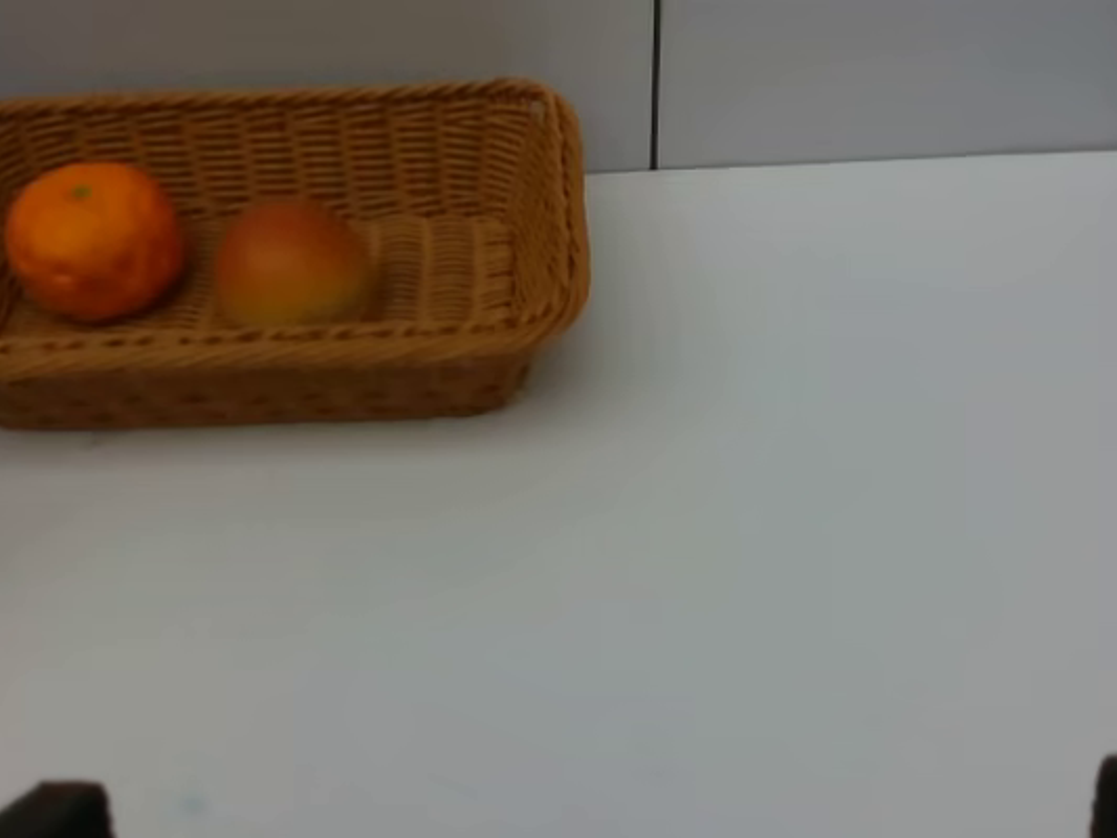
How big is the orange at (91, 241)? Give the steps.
Real size ≈ 6.9 cm
Endpoints: (13, 268), (174, 214)
Apparent size = √((174 − 13)² + (268 − 214)²) = 170 px
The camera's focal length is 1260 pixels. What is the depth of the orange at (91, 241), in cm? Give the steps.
Distance from the camera = focal length × real size ÷ apparent size = 1260 × 6.9 ÷ 170 = 51.1 cm
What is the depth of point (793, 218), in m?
0.612
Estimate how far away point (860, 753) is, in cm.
41.1
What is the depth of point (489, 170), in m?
0.591
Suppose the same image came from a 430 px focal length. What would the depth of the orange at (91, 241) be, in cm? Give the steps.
Distance from the camera = focal length × real size ÷ apparent size = 430 × 6.9 ÷ 170 = 17.5 cm
